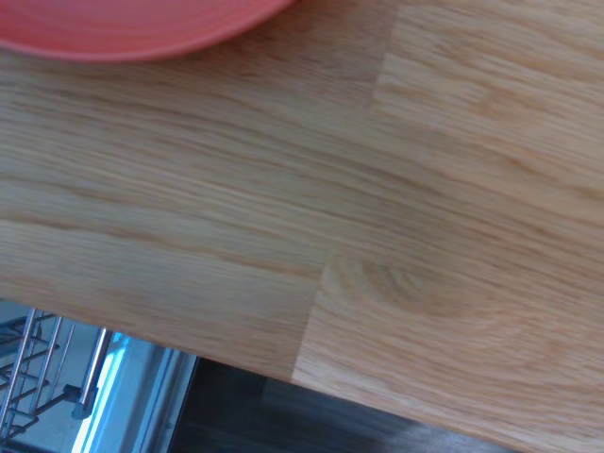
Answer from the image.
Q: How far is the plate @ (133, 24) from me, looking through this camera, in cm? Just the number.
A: 25.3
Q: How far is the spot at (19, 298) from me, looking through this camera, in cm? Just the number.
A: 27.2
